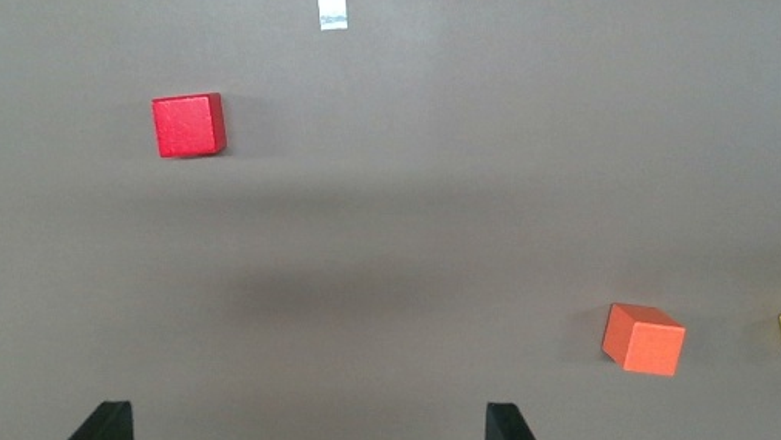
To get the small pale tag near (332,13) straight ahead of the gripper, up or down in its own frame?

Up

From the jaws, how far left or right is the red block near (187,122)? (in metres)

Left by 0.124 metres

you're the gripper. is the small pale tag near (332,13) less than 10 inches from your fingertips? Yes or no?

No

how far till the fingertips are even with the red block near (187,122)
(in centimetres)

33.8 centimetres

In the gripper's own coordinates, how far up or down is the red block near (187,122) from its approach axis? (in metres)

Up by 0.089 metres

